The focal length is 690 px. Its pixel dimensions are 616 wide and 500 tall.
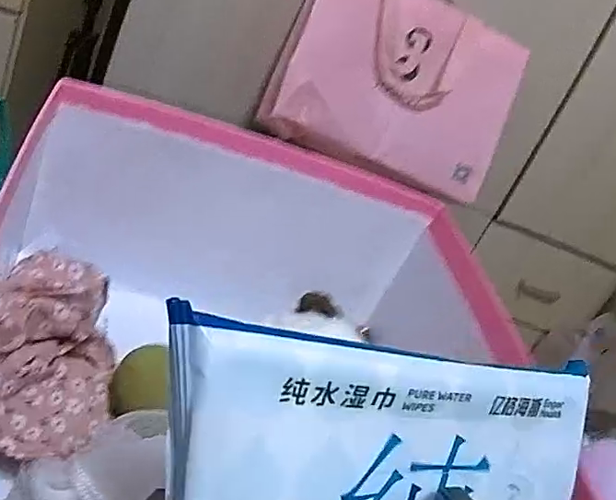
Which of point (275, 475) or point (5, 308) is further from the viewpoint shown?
point (5, 308)

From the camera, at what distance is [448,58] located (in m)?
0.928

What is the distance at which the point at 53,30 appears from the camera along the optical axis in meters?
1.139

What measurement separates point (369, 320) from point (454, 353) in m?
0.089

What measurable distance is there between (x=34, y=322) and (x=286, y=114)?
689mm

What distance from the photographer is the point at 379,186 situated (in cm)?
34.8

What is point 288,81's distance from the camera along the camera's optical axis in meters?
0.887

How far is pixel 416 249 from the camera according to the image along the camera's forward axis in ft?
1.196

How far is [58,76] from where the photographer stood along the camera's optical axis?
123.4cm

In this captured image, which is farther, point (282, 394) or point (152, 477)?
point (152, 477)

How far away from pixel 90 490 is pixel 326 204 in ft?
0.632

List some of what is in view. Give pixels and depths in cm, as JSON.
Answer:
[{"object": "pink box", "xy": [203, 143], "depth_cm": 32.2}, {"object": "pink floral cloth", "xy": [38, 364], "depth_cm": 22.9}]

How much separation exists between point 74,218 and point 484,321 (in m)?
0.203

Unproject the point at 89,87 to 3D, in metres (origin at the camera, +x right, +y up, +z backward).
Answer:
(-0.099, 0.077, -0.301)

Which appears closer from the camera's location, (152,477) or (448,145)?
(152,477)

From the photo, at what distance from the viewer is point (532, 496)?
165mm

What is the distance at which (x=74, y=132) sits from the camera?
30.7 centimetres

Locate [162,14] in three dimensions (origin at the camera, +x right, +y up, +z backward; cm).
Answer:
(-20.9, 34.9, -95.3)
